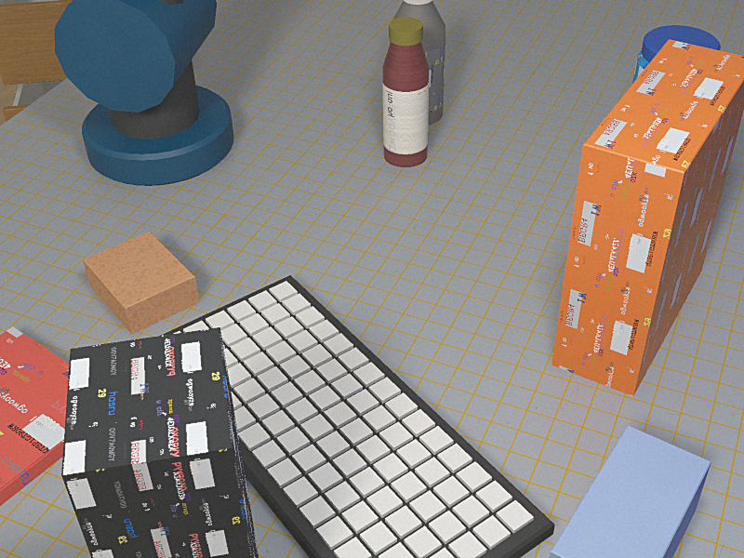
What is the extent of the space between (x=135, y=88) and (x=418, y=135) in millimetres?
259

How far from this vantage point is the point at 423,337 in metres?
0.73

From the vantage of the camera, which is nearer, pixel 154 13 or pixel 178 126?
pixel 154 13

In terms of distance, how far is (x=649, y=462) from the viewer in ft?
1.88

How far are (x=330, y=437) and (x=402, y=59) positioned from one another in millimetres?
369

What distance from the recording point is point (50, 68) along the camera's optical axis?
63.71 inches

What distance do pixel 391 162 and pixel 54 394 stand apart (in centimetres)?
39.1

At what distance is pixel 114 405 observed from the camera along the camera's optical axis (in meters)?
0.42

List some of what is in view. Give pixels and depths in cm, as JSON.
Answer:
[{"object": "keyboard", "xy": [356, 443], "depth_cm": 63.4}]

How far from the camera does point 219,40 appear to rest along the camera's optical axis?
3.692 feet

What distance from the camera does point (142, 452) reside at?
39.9cm

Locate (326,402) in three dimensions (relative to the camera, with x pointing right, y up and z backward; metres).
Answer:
(-0.031, -0.085, -0.661)

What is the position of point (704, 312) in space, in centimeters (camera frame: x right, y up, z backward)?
(26.0, -2.6, -74.7)

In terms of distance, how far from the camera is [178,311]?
75.8 cm

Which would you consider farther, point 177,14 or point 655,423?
point 177,14

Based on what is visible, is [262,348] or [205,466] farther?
[262,348]

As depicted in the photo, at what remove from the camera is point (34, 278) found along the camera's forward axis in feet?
2.61

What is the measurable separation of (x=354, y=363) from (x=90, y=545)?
11.56 inches
